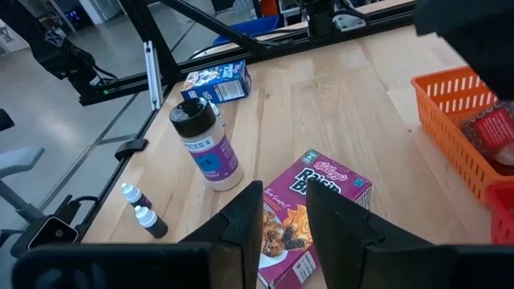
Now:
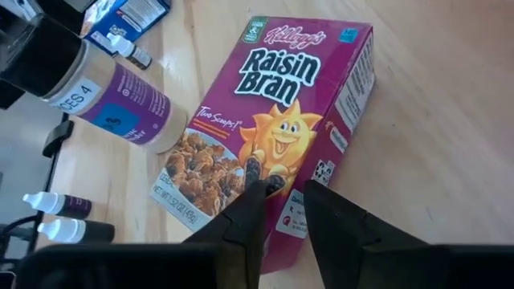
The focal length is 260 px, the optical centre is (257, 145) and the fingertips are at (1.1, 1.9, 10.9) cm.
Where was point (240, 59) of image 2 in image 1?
[297, 170]
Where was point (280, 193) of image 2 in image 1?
[300, 250]
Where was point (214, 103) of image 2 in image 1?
[276, 189]
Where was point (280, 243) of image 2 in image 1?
[291, 280]
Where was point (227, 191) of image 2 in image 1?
[271, 239]
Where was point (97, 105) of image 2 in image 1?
[207, 151]
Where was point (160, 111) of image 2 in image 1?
[232, 166]
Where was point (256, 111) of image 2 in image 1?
[300, 202]
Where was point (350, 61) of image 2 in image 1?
[356, 196]
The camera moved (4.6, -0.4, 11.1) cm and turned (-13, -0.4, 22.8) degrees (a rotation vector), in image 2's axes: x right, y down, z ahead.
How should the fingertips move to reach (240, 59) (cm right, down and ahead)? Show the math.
Same point in image 1: (297, 170)
Lens distortion: small
Without the rotation = (297, 170) rotated by (13, 0.4, -22.8) degrees = (294, 94)
Disparity in x = 294 - 240 = 54 px
Pixels from centre = 294 - 257 = 37 px
Depth = (focal length * move right - pixels from centre * move ahead) / disparity = (260 * 4.6 - 37 * 11.1) / 54 = (1196 - 410.7) / 54 = 785.3 / 54 = 14.5 cm
Right of the camera = (x - centre x) * depth / focal length = (240 - 257) * 14.5 / 260 = -0.9 cm
Down from the camera = (y - centre y) * depth / focal length = (59 - 145) * 14.5 / 260 = -4.8 cm
From the fingertips = (right, down, depth) - fingertips = (-0.9, -4.8, 14.5) - (1.1, 1.9, 10.9) = (-2.0, -6.7, 3.6) cm
Is that point where the fingertips would close? no
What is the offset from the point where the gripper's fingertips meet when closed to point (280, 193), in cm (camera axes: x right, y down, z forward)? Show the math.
Same point in image 1: (300, 250)
Lens distortion: small
Without the rotation = (300, 250) rotated by (13, 0.4, -22.8) degrees = (324, 164)
Disparity in x = 324 - 280 = 44 px
Pixels from centre = 324 - 257 = 67 px
Depth = (focal length * move right - pixels from centre * move ahead) / disparity = (260 * 4.6 - 67 * 11.1) / 44 = (1196 - 743.7) / 44 = 452.3 / 44 = 10.3 cm
Right of the camera = (x - centre x) * depth / focal length = (280 - 257) * 10.3 / 260 = 0.9 cm
Down from the camera = (y - centre y) * depth / focal length = (193 - 145) * 10.3 / 260 = 1.9 cm
From the fingertips = (right, down, depth) - fingertips = (0.9, 1.9, 10.3) - (1.1, 1.9, 10.9) = (-0.2, 0.0, -0.6) cm
Is that point where the fingertips would close? yes
